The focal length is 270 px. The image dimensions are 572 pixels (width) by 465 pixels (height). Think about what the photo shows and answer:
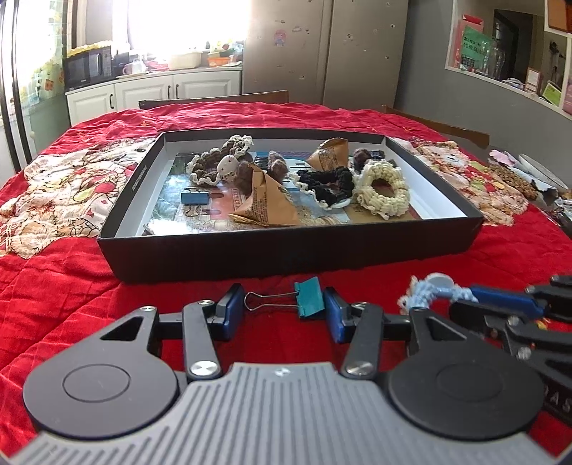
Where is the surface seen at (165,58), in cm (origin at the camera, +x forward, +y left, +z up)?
(157.4, 89.2, 127.7)

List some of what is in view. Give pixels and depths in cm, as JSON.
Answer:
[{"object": "blue binder clip", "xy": [195, 197], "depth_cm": 23.8}, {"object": "scrunchie", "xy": [425, 295], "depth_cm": 14.3}, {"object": "black box", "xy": [286, 250], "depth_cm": 17.3}, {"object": "teal binder clip", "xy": [309, 300], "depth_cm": 15.7}]

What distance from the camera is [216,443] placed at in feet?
0.118

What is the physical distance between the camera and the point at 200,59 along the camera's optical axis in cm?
156.3

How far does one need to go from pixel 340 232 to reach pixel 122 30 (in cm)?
246.7

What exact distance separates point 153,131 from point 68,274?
0.346 metres

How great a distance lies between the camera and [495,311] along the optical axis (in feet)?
0.353

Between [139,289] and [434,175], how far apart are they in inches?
12.46

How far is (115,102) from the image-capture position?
1466 mm

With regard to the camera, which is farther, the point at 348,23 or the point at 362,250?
the point at 348,23

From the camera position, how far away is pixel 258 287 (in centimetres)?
17.8

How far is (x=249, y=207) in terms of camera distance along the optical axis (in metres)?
0.216

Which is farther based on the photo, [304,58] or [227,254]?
[304,58]

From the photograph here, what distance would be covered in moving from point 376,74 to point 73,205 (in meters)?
1.594

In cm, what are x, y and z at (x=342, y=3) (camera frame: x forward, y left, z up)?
(103.4, -31.9, 120.8)

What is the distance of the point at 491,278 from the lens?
0.628ft

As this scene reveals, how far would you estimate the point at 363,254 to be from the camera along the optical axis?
0.190 meters

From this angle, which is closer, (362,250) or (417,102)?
(362,250)
